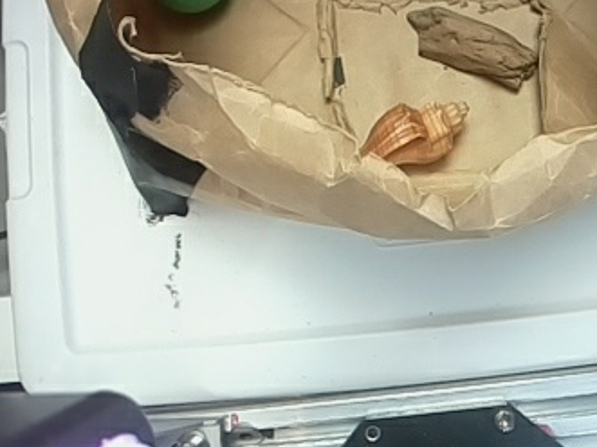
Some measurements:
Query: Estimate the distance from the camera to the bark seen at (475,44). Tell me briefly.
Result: It's roughly 0.284 meters from the lens.
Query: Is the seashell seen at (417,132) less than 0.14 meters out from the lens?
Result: No.
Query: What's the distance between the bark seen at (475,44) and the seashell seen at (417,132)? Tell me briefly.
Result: Approximately 0.063 meters.
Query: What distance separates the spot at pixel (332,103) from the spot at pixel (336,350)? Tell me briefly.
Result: ~0.121 meters
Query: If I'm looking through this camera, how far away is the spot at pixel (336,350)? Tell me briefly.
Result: That's 0.288 meters.
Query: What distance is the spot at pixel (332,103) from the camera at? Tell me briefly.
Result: I'd estimate 0.297 meters.
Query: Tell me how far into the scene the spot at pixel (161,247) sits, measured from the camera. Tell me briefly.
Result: The depth is 0.304 meters.
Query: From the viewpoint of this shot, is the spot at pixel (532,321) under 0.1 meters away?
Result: No.
